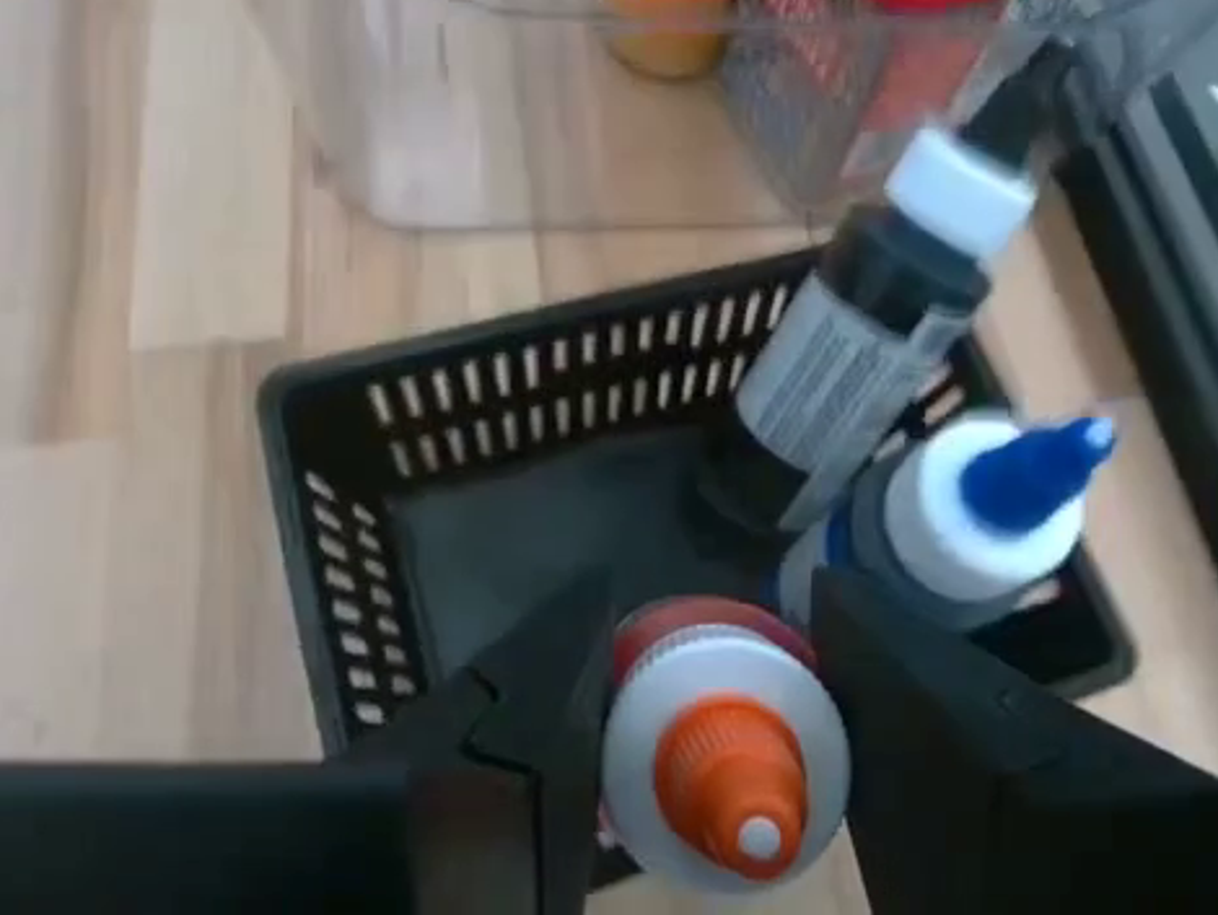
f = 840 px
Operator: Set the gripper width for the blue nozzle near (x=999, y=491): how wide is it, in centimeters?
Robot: About 1.2 centimeters.
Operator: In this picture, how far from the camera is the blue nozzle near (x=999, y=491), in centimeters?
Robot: About 12.3 centimeters.
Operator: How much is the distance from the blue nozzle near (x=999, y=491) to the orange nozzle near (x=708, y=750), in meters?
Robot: About 0.066 meters.
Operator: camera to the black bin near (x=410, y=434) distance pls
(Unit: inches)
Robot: About 7.9 inches.
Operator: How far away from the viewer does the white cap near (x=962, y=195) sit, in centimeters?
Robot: About 16.0 centimeters.
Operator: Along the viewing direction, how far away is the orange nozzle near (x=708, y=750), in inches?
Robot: About 3.2 inches.
